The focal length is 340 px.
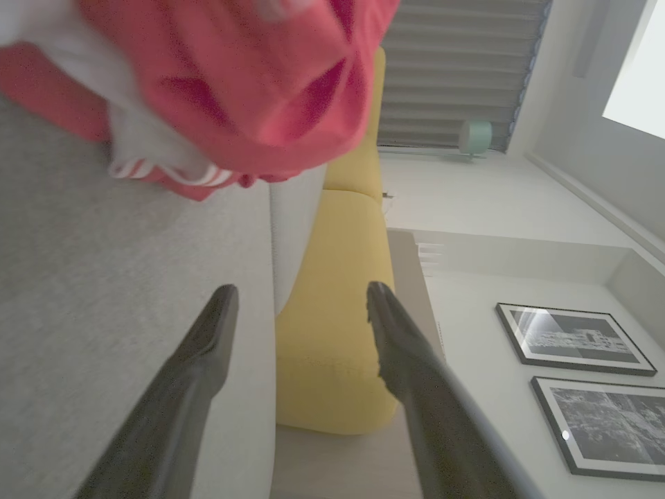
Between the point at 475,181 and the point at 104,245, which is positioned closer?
the point at 104,245

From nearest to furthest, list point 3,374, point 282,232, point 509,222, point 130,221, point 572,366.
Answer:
point 3,374
point 130,221
point 282,232
point 572,366
point 509,222

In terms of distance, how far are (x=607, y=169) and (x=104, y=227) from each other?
339.1 cm

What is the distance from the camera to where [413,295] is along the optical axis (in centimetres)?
156.8

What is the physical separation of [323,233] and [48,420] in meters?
1.22

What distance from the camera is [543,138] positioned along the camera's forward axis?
358.4cm

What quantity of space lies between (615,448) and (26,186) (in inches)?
70.32

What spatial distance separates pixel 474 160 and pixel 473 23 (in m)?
1.21

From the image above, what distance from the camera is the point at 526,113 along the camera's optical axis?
356.3cm

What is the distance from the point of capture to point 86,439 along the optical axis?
0.13 metres

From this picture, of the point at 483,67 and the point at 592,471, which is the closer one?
the point at 592,471

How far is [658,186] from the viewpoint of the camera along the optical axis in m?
2.23

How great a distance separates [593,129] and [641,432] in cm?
246.3

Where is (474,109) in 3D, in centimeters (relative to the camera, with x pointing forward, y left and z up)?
(358.8, -141.7, 141.1)

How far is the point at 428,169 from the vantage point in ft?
10.27

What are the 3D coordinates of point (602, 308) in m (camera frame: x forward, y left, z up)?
(2.015, -1.534, -0.340)

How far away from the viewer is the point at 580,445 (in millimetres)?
1250

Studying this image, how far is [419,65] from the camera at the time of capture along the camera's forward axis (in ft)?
11.13

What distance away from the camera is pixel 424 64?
3.39m

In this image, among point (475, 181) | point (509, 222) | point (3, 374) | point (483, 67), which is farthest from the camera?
point (483, 67)

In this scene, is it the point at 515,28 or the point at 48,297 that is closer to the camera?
the point at 48,297

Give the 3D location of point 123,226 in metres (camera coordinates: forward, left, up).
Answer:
(0.145, 0.094, 0.011)

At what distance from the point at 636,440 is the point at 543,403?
0.32 meters
